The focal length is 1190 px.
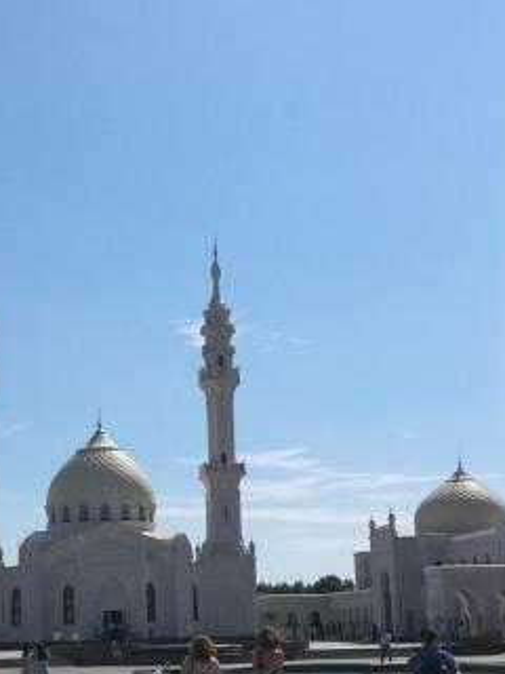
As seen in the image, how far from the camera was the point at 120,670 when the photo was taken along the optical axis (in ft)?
131

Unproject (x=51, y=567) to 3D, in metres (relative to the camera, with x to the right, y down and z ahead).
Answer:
(-10.55, 12.19, 61.37)

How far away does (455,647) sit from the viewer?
48912mm

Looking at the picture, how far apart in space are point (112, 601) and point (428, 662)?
5067 cm

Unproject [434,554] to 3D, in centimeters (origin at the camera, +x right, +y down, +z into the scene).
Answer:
(1022, 1239, 6737)

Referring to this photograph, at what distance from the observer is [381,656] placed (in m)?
42.7

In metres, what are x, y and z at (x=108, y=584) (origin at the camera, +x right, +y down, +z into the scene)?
(-7.58, 13.14, 61.77)

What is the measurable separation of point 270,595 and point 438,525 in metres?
14.9

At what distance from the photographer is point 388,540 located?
67.7m

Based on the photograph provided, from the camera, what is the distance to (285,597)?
7666 centimetres

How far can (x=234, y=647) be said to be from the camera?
165 ft

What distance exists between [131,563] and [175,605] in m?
3.23

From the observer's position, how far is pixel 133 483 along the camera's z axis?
67.0 metres

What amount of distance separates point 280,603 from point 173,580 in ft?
50.5

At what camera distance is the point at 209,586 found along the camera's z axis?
63042 mm

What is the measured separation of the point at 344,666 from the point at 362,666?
60cm

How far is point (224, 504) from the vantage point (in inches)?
2519
